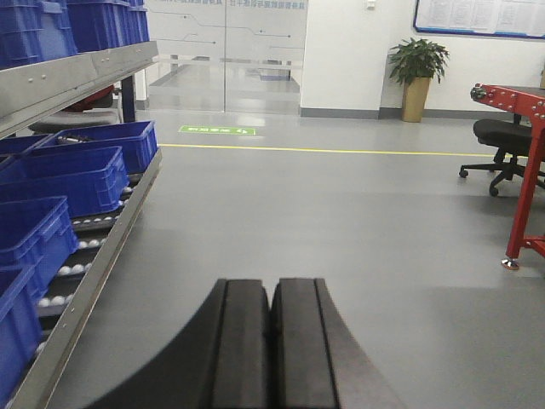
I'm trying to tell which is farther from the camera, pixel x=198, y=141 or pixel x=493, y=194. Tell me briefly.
Of pixel x=198, y=141 and pixel x=493, y=194, the one sitting further away is pixel x=198, y=141.
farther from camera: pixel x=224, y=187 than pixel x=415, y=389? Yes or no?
yes
